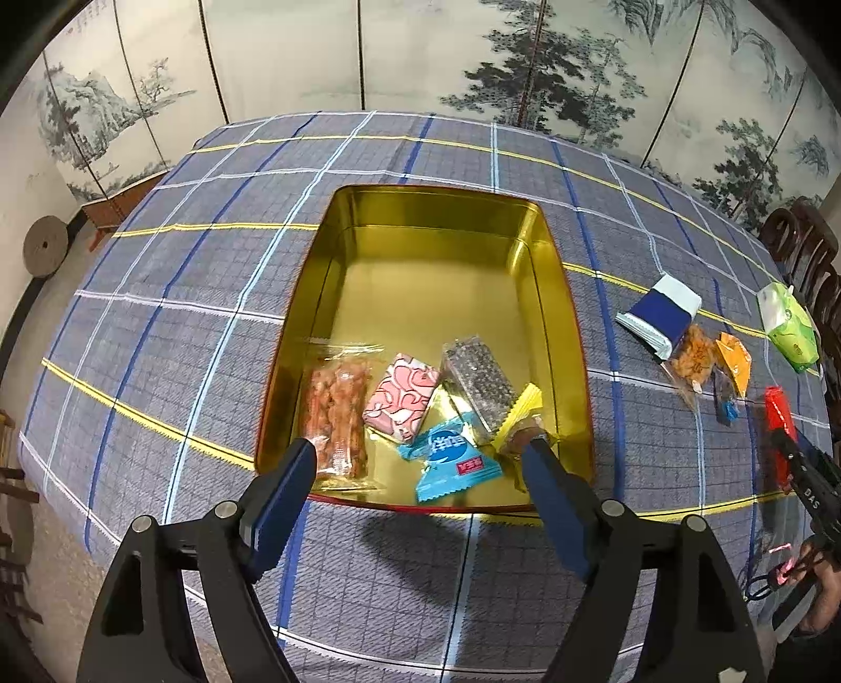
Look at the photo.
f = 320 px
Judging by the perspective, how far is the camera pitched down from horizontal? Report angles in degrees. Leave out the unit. 60
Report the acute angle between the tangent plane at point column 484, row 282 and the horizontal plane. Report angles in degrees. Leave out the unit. 1
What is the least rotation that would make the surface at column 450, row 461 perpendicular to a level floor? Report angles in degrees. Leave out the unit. 84
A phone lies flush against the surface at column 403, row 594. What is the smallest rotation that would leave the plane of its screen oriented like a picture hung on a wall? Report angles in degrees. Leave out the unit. 90
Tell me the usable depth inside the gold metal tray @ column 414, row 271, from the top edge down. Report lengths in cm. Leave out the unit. 5
